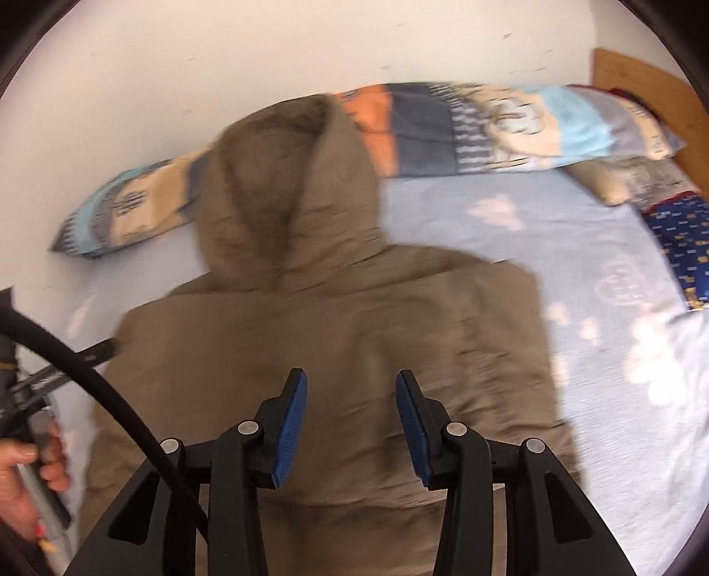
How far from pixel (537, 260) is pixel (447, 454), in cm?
Straight line: 30.4 cm.

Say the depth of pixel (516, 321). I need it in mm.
177 mm from the camera.

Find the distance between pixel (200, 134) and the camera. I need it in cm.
Looks like 76.4 cm.

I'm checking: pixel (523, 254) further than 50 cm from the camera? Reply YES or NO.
NO

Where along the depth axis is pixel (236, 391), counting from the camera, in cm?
Maybe 16.2 cm.

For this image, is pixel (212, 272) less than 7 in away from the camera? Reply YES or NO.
NO

